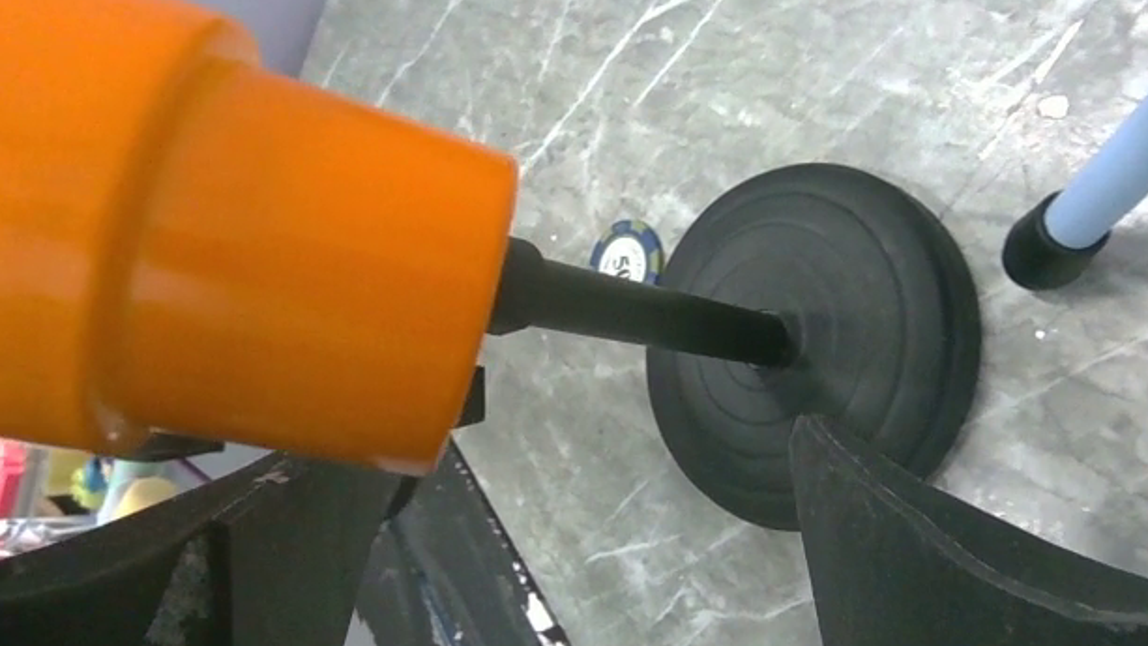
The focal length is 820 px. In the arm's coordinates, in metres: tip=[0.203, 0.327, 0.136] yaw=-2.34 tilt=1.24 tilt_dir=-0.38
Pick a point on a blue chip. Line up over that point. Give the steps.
Blue chip: pixel (628, 253)
Going straight down, the gripper lands at: (923, 448)
Error right in the image ≈ -0.115 m
Error up in the image ≈ 0.080 m
Image right, in the arm's axes = (cos(yaw), sin(yaw)) = (cos(-2.34), sin(-2.34)) = (-0.696, -0.718)
Image up, in the arm's axes = (-sin(yaw), cos(yaw)) = (0.718, -0.696)
Move = error right × image right + error up × image up = -0.115 × (-0.696, -0.718) + 0.080 × (0.718, -0.696) = (0.137, 0.027) m
New position = tip + move = (0.203, 0.327) + (0.137, 0.027) = (0.340, 0.354) m
Length of the move = √(0.137² + 0.027²) = 0.140 m
Lined up before moving (within 0.02 m)? 0.140 ≥ 0.02, so no
